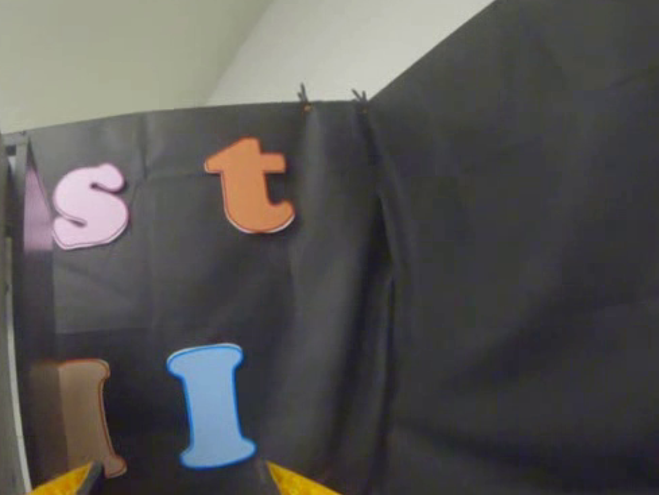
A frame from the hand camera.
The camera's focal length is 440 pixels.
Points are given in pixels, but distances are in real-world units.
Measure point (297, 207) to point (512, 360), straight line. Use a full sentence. The real-world distance between point (297, 207) and point (512, 360) is approximately 0.61 m.
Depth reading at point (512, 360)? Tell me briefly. The depth of point (512, 360) is 0.68 m.
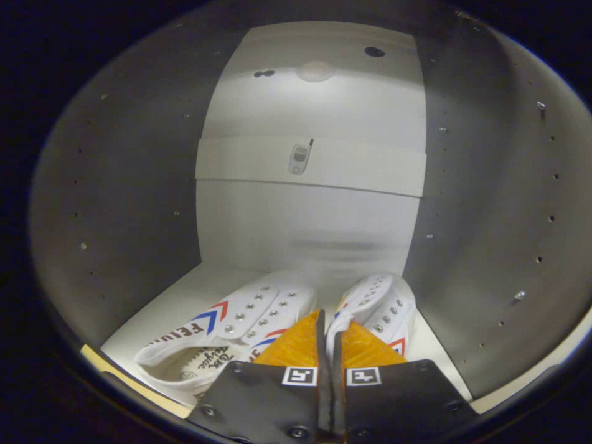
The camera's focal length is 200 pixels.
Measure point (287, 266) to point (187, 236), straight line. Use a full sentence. The real-world distance between point (287, 266) and point (187, 236) is approximately 0.17 m.
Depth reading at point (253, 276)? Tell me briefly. The depth of point (253, 276) is 0.29 m.
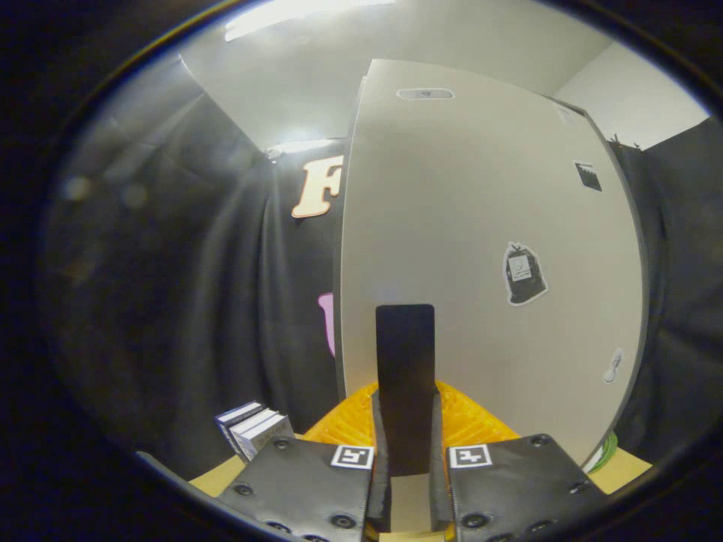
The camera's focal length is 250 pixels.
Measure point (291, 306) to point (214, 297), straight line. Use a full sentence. The real-world distance between point (291, 306) and point (214, 297) is approximately 0.26 m.
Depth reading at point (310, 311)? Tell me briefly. The depth of point (310, 311) is 0.76 m.
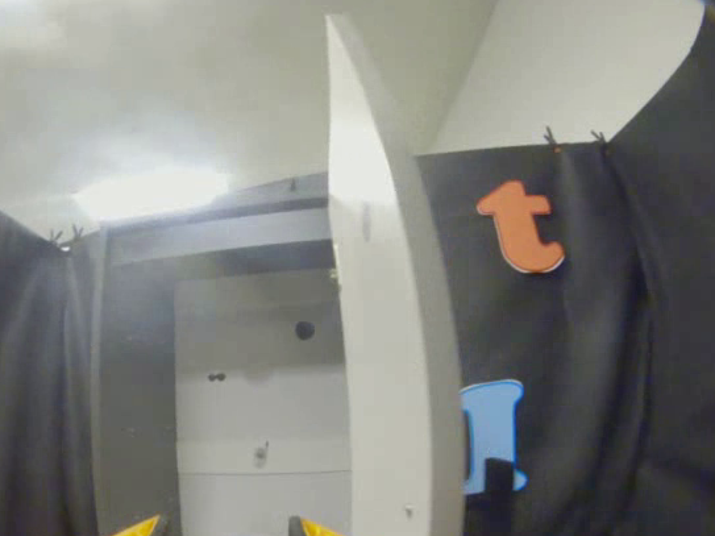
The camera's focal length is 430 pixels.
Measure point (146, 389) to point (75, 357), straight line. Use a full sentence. The real-world distance between point (146, 389) and point (75, 357) is approximately 0.55 m.
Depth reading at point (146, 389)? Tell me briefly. The depth of point (146, 389) is 0.61 m.
